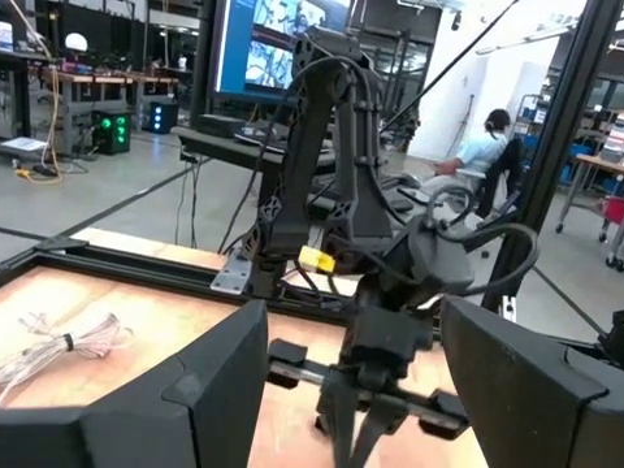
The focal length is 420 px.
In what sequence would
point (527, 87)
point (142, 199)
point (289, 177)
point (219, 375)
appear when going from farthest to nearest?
point (527, 87) > point (142, 199) > point (289, 177) > point (219, 375)

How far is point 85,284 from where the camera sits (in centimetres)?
63.6

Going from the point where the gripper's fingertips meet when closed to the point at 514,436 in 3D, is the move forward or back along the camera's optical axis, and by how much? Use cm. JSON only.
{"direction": "back", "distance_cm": 3.5}

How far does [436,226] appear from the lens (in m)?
0.383

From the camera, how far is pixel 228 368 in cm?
7.3

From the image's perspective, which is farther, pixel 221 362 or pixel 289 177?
pixel 289 177

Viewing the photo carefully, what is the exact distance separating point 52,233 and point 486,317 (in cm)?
313.9

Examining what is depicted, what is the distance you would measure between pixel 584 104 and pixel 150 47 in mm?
5820

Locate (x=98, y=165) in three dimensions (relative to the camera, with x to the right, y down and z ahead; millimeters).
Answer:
(-2186, -697, 4285)

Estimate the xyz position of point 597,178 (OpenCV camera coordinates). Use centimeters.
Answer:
(370.4, -71.7, 543.2)

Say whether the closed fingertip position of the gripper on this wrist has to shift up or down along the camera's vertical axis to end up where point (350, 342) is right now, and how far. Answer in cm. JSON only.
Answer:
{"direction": "down", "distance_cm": 7.2}

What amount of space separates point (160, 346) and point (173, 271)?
191mm

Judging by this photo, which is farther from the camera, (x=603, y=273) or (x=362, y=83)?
(x=603, y=273)

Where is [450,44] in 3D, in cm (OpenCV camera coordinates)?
(173.4, -237.0, 527.4)

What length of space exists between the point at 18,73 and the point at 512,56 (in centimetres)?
541.6

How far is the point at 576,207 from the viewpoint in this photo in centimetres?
585.7

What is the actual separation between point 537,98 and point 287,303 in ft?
18.537

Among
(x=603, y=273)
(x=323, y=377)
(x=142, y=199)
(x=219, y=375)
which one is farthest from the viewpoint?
(x=603, y=273)

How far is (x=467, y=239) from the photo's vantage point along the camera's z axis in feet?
1.302

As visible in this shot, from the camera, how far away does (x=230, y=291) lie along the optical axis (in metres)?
0.660

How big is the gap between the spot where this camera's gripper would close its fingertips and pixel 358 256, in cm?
31.4

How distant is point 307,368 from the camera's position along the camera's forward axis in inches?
14.38

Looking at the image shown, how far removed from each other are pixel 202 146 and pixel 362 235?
96.7 cm

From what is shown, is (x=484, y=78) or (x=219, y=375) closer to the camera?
(x=219, y=375)

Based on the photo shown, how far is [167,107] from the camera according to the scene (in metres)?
5.648

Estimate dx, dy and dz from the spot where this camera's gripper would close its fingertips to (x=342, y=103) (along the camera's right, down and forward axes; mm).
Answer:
(24, -165, 359)

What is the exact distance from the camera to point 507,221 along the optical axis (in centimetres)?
59.8
